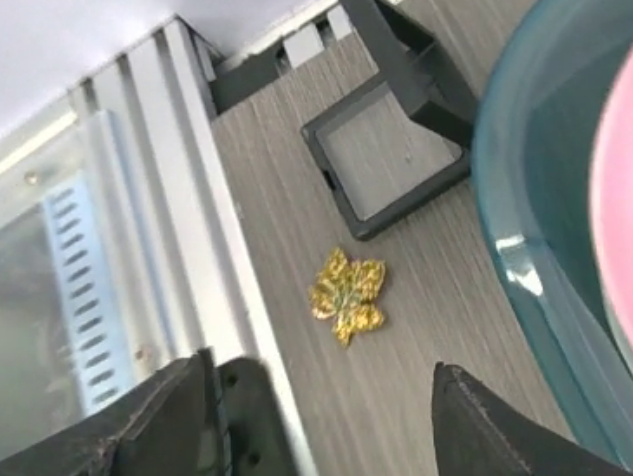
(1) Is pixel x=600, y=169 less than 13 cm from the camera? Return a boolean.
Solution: false
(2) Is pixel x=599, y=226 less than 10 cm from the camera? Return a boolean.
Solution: false
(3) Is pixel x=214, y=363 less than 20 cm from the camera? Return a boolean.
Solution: false
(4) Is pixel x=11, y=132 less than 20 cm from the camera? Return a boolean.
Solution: false
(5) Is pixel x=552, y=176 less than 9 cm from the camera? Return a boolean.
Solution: false
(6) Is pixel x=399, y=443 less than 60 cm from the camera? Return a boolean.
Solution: true
